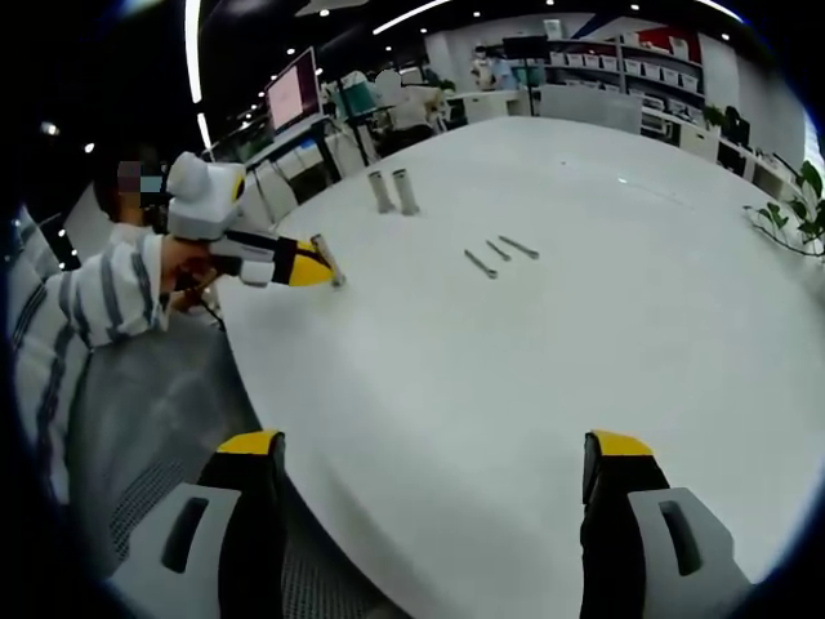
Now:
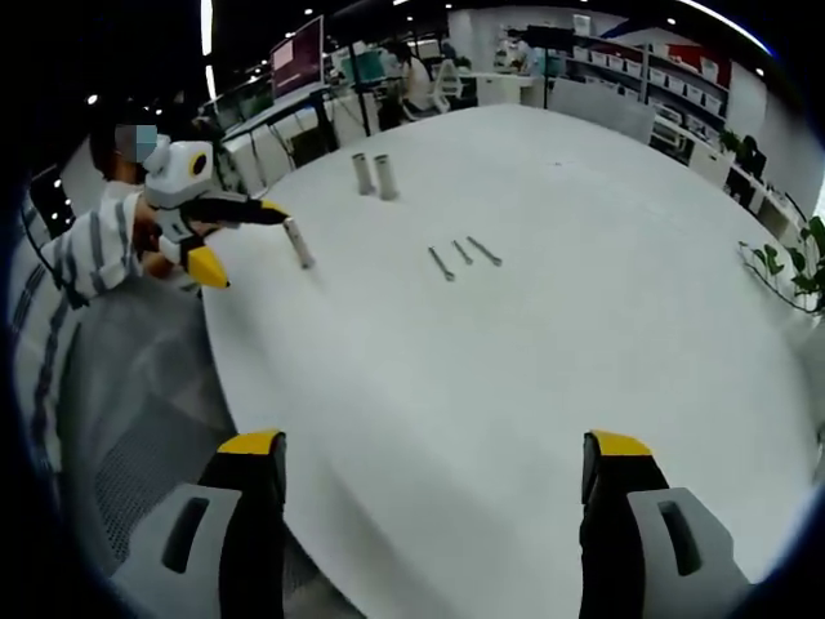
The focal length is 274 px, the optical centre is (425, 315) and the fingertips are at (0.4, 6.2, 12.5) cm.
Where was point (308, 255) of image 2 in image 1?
[339, 273]
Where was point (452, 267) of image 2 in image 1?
[492, 265]
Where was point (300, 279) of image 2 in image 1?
[334, 297]
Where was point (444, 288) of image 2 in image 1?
[487, 286]
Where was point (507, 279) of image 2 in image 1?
[544, 272]
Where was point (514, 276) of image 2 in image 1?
[550, 270]
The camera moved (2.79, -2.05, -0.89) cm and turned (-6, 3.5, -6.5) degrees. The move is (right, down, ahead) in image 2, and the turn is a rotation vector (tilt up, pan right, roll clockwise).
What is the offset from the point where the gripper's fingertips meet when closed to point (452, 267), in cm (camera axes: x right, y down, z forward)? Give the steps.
In image 1: (492, 265)
Lens distortion: small
With the camera's turn undone = (492, 265) rotated by (6, -3.5, 6.5) degrees = (483, 243)
Shift in x = 483 - 452 = 31 px
Pixels from centre = 483 - 425 = 58 px
Depth = (focal length * move right - pixels from centre * move ahead) / shift = (274 * 2.79 - 58 * (-0.89)) / 31 = (764.46 - (-51.62)) / 31 = 816.08 / 31 = 26.3 cm
Right of the camera = (x - centre x) * depth / focal length = (452 - 425) * 26.3 / 274 = 2.6 cm
Down from the camera = (y - centre y) * depth / focal length = (267 - 315) * 26.3 / 274 = -4.6 cm
From the fingertips = (right, down, depth) - fingertips = (2.6, -4.6, 26.3) - (0.4, 6.2, 12.5) = (2.2, -10.8, 13.8) cm
Between the fingers? no
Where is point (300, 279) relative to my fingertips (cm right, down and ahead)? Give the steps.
In image 1: (334, 297)
Lens distortion: too large to triangulate
Depth by eye: about 28.2 cm
Right of the camera: about -13.9 cm
Down from the camera: about -4.0 cm
From the fingertips = (right, down, depth) - fingertips = (-13.9, -4.0, 28.2) - (0.4, 6.2, 12.5) = (-14.3, -10.2, 15.7) cm
Between the fingers? no
